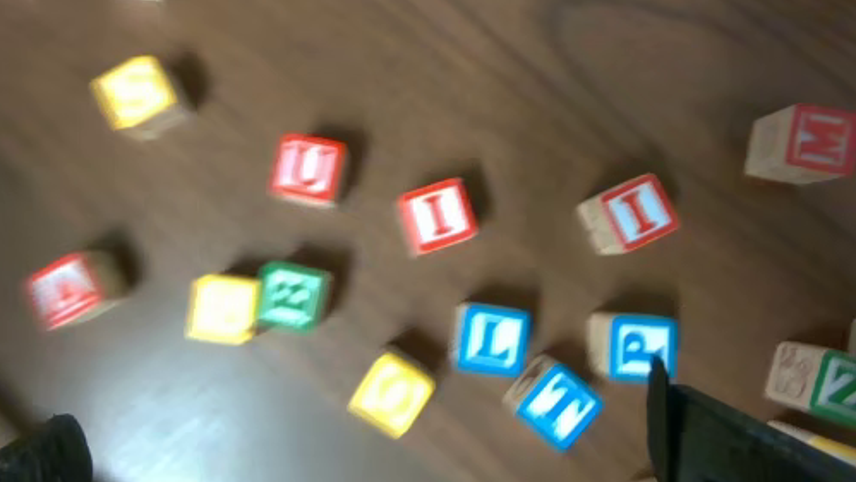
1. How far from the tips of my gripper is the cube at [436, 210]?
18.4 centimeters
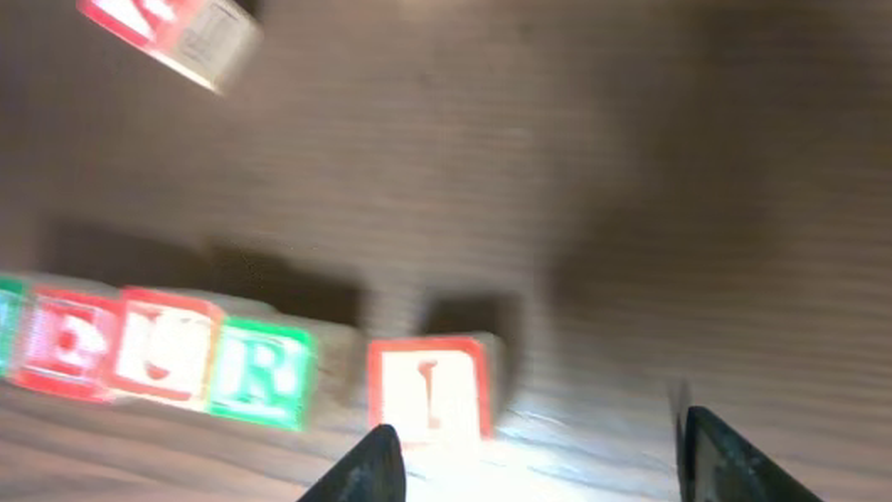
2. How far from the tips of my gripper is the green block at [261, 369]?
9.3 centimeters
